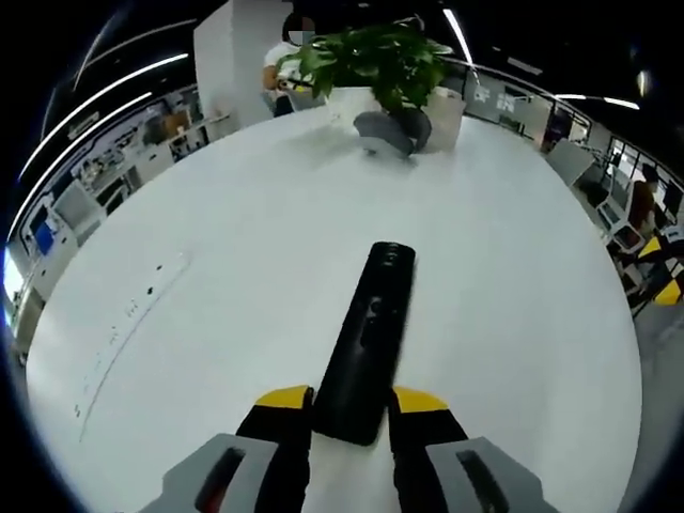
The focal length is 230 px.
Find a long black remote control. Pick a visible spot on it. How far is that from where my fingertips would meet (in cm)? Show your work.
Where the fingertips would meet: pixel (349, 361), depth: about 12.4 cm
Long black remote control: pixel (353, 398), depth: about 10.4 cm
Forward = object depth - fingertip depth = 10.4 - 12.4 = -2.0 cm
Right of the fingertips: about 0.2 cm
Down from the fingertips: about 1.3 cm
Straight-line distance = sqrt(forward^2 + right^2 + down^2) = sqrt((-2.0)^2 + 0.2^2 + 1.3^2) = 2.4 cm
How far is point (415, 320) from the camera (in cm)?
16.6
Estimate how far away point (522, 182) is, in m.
0.354
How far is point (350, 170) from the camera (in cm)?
33.4
